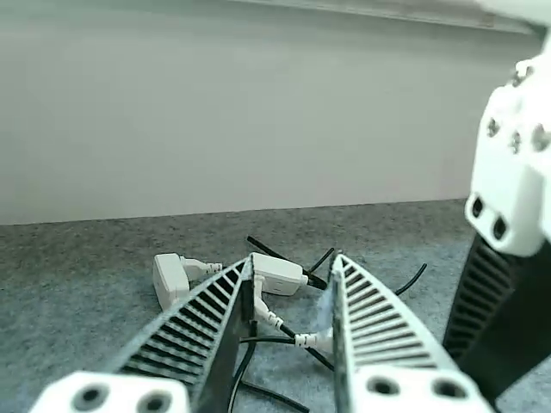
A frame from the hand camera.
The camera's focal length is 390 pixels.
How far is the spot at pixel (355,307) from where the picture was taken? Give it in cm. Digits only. 10.1
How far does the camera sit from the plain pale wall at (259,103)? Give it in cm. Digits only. 46.7
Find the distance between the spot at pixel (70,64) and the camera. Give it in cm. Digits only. 40.1
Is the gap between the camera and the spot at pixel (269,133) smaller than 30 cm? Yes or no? no
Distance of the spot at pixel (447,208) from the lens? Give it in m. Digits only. 0.595
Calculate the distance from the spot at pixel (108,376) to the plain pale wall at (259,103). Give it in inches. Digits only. 16.7
